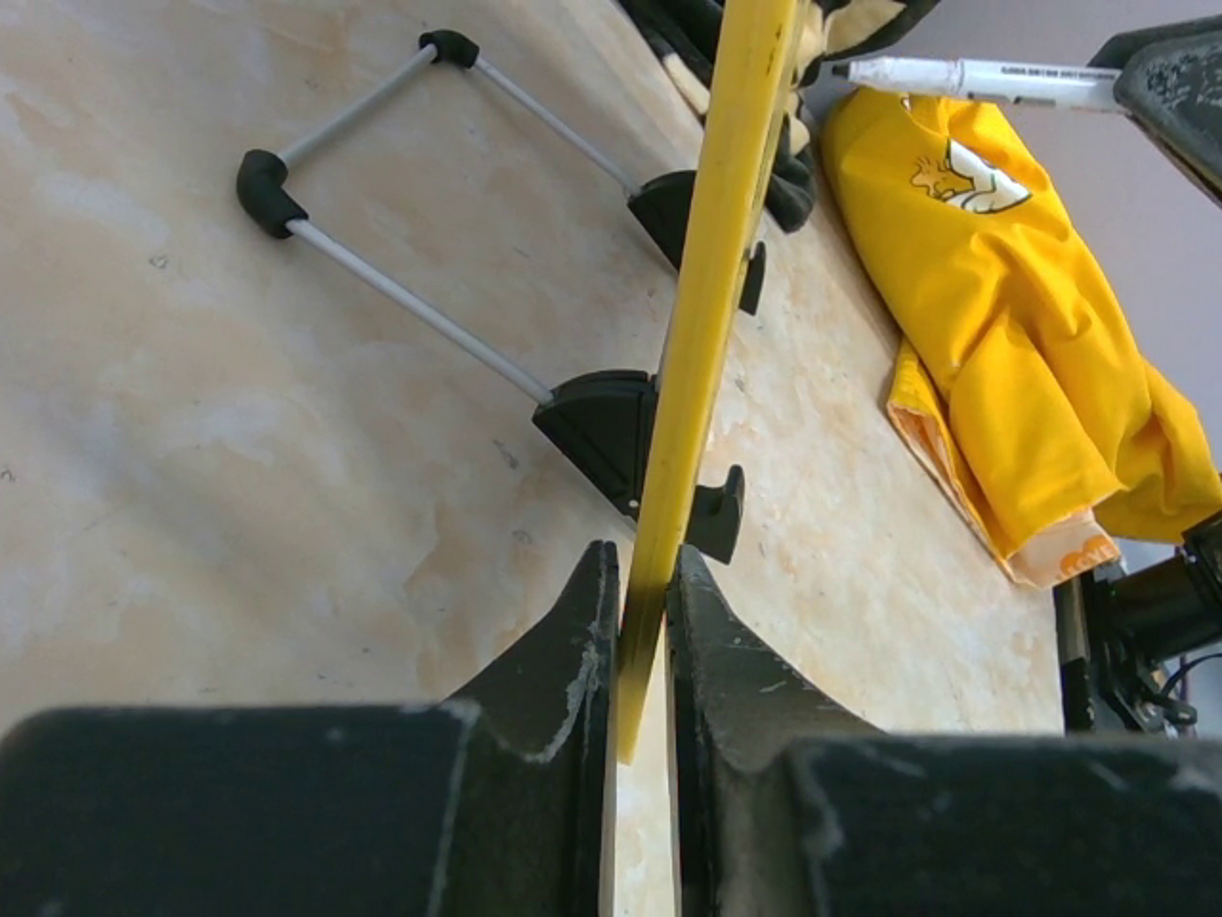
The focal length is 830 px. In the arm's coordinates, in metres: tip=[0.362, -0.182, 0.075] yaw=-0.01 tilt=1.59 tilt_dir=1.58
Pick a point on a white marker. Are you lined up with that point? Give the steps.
White marker: at (986, 81)
Going straight down, the gripper lands at: (455, 692)
Error right in the image ≈ 0.049 m
Error up in the image ≈ 0.130 m
Image right, in the arm's axes = (cos(yaw), sin(yaw)) = (cos(-0.01), sin(-0.01)) = (1.000, -0.010)
Image up, in the arm's axes = (-sin(yaw), cos(yaw)) = (0.010, 1.000)
Move = error right · image right + error up · image up = 0.049 · (1.000, -0.010) + 0.130 · (0.010, 1.000) = (0.050, 0.130) m
New position = tip + move = (0.362, -0.182) + (0.050, 0.130) = (0.412, -0.052) m
Distance to move = √(0.050² + 0.130²) = 0.139 m
Lined up (within 0.02 m)? 0.139 ≥ 0.02, so no
